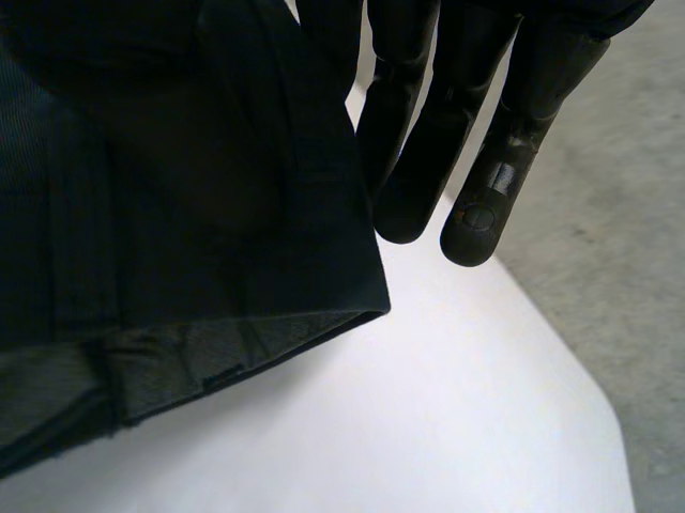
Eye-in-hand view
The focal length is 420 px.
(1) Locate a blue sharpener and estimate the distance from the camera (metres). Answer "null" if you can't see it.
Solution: null
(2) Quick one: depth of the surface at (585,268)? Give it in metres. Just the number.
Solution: 0.56
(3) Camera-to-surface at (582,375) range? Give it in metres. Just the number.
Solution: 0.57
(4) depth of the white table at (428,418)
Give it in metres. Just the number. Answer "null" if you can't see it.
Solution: 0.28
